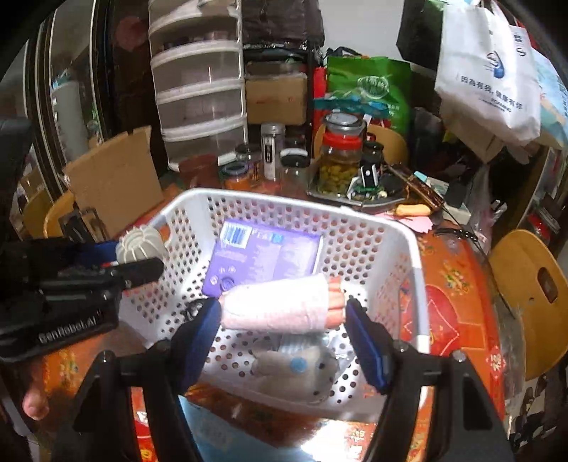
From where this photo was taken, how far away is the spot at (190,215)? Measure in centimeters. -> I'd estimate 29.4 centimeters.
From where this photo was taken, how far away is the spot at (112,365)? Measure in centimeters. -> I'd estimate 5.5 centimeters.
From where this photo was taken, how far away is the spot at (347,102)? Measure in centimeters. -> I'd estimate 72.0 centimeters.
From where this photo was taken, how far away is the spot at (152,244)? Measure in centimeters. -> I'd estimate 15.2 centimeters.
From where this photo was taken, how far away is the spot at (404,311)? Measure in centimeters. -> I'd estimate 17.4 centimeters.
From where this photo was taken, how far away is the spot at (203,293)? Measure in centimeters. -> I'd estimate 23.7 centimeters.
Give me the range from the camera to the spot at (243,161). Measure in centimeters. -> Roughly 46.9 centimeters.
